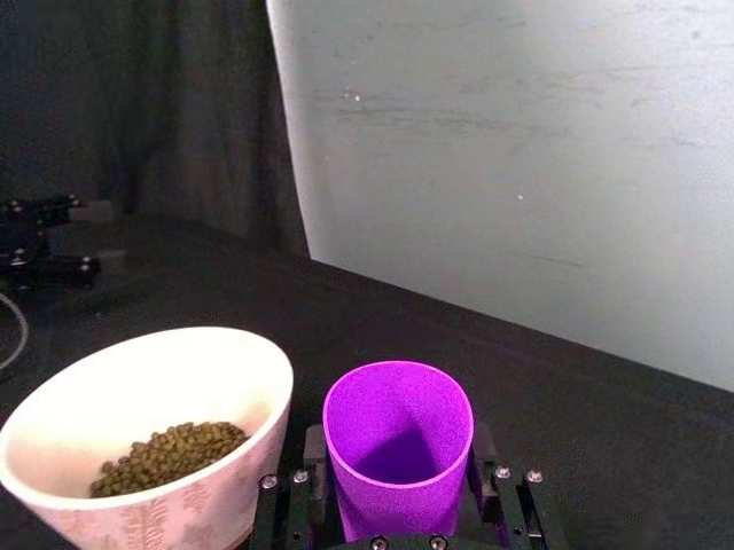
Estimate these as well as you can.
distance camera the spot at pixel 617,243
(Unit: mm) Somewhere near 607 mm.
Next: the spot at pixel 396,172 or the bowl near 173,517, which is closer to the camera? The bowl near 173,517 is nearer the lens.
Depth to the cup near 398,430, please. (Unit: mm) Maybe 172 mm.
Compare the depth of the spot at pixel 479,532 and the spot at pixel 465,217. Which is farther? I'd go with the spot at pixel 465,217.
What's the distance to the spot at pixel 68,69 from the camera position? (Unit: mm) Roughly 693 mm.
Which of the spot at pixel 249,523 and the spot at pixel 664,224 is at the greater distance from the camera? Looks like the spot at pixel 664,224.
